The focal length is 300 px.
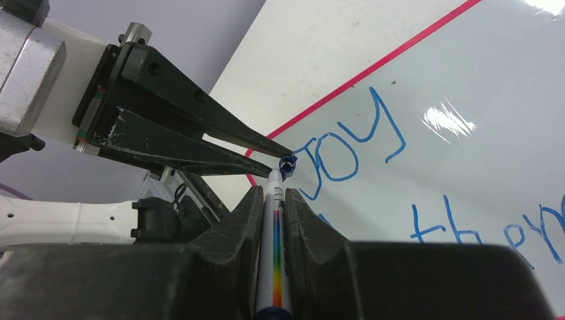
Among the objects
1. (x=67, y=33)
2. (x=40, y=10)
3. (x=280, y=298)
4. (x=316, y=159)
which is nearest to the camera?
(x=280, y=298)

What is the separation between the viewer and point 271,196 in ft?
0.449

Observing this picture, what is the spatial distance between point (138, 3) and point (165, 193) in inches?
16.29

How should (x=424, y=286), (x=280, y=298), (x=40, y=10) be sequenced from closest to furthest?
(x=424, y=286), (x=280, y=298), (x=40, y=10)

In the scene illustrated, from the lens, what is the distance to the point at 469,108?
0.258m

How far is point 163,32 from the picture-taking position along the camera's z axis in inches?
25.75

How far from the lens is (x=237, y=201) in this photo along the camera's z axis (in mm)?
577

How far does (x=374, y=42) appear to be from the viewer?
0.493m

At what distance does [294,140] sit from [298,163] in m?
0.024

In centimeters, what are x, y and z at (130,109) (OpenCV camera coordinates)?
(-8.6, -2.9, 16.9)

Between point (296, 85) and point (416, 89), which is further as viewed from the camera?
point (296, 85)

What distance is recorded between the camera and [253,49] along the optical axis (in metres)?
0.685

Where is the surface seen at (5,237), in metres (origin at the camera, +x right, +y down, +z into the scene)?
(-0.358, 0.100, 0.382)

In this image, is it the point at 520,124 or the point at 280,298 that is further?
the point at 520,124

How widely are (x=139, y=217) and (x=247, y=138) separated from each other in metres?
0.366

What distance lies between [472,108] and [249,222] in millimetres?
244

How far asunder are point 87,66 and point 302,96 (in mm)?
425

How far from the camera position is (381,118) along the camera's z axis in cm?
28.6

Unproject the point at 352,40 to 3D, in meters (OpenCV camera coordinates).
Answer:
(0.121, -0.207, 0.522)

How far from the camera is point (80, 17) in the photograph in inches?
21.92

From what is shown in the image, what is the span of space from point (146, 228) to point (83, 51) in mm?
391

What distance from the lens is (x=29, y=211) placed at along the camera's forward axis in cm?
40.5

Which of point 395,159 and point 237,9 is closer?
point 395,159
